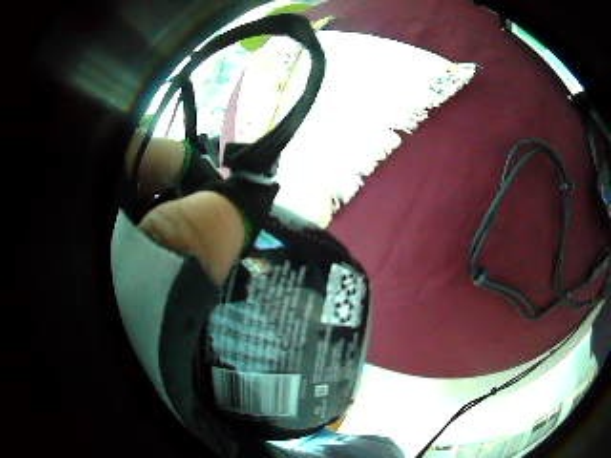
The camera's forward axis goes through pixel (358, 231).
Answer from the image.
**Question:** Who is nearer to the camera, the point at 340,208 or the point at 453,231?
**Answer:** the point at 453,231

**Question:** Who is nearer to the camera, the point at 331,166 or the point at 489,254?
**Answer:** the point at 489,254

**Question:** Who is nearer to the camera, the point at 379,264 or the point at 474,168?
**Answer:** the point at 474,168

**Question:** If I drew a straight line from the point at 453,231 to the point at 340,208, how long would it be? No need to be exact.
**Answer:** approx 4 inches

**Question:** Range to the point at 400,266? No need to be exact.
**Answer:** Looks like 5 inches.

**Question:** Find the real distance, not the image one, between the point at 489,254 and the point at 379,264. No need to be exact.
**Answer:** Around 4 inches, point to point.

